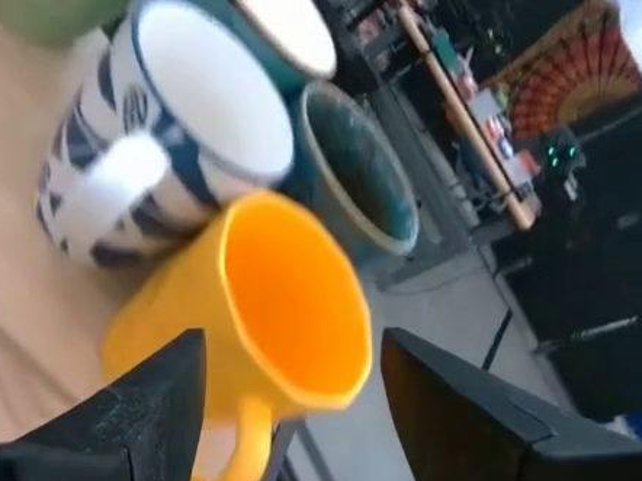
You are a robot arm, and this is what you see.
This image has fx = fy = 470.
the blue-patterned white mug at 179,86 approach depth from the gripper tips:
8.4 centimetres
sideways move to the handle at 240,477:
1.6 centimetres left
jaw tips to the orange mug at 260,284 forward along the gripper's axis:
11.7 centimetres
sideways and up-down TCP shift to the blue-patterned white mug at 179,86:
3.8 centimetres left; 5.6 centimetres up
